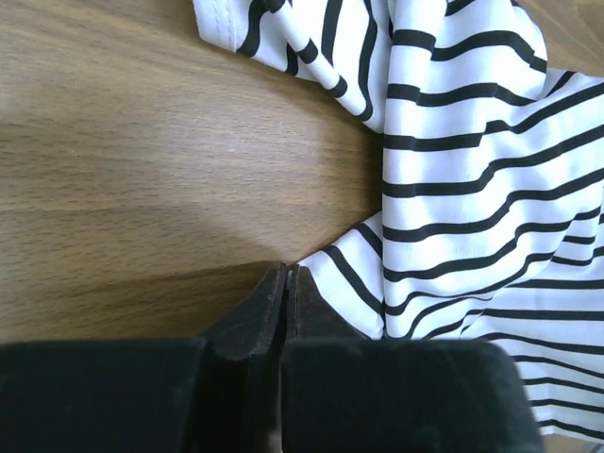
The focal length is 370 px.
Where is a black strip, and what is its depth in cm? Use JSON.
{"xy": [332, 250], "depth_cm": 15.9}
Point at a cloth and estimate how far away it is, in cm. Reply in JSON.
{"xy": [483, 244], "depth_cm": 16.0}
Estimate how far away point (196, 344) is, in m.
0.035
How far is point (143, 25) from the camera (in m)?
0.109
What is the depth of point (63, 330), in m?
0.111
